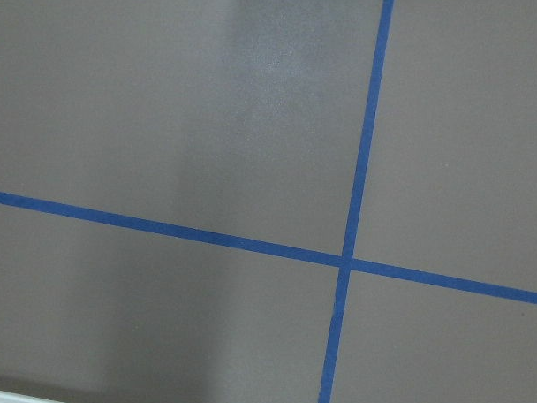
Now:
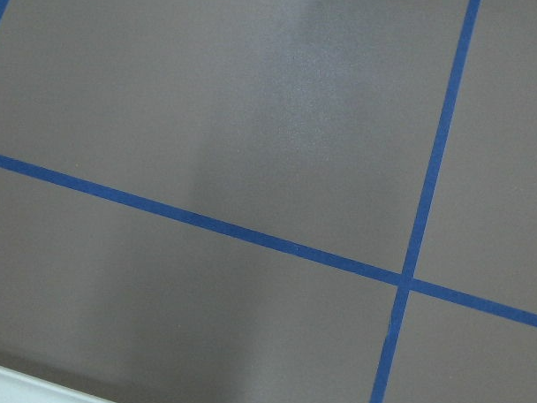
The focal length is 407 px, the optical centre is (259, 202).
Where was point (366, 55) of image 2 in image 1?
[292, 51]
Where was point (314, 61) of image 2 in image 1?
[243, 62]
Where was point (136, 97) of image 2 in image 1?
[73, 112]
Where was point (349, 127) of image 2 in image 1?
[281, 122]
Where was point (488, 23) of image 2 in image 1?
[405, 11]
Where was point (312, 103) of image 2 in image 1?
[244, 103]
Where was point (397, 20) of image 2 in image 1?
[319, 16]
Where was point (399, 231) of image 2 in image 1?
[336, 216]
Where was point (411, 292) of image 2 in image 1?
[351, 271]
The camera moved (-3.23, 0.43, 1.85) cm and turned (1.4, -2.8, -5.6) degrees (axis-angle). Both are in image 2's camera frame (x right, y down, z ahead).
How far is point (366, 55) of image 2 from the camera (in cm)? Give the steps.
Match in image 1: (292, 51)
Lens distortion: small
Without the rotation = (292, 51) rotated by (-1.4, 2.8, 5.6) degrees = (326, 66)
Shift in x = 326 − 366 = -40 px
Pixels from centre = 326 − 259 = 67 px
Depth = (focal length × move right − pixels from centre × move ahead) / shift = (407 × (-3.23) − 67 × 1.85) / (-40) = (-1314.61 − 123.95) / (-40) = -1438.56 / (-40) = 36.0 cm
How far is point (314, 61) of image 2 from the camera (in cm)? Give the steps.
Match in image 1: (243, 62)
Lens distortion: small
Without the rotation = (243, 62) rotated by (-1.4, 2.8, 5.6) degrees = (276, 73)
Shift in x = 276 − 314 = -38 px
Pixels from centre = 276 − 259 = 17 px
Depth = (focal length × move right − pixels from centre × move ahead) / shift = (407 × (-3.23) − 17 × 1.85) / (-38) = (-1314.61 − 31.45) / (-38) = -1346.06 / (-38) = 35.4 cm
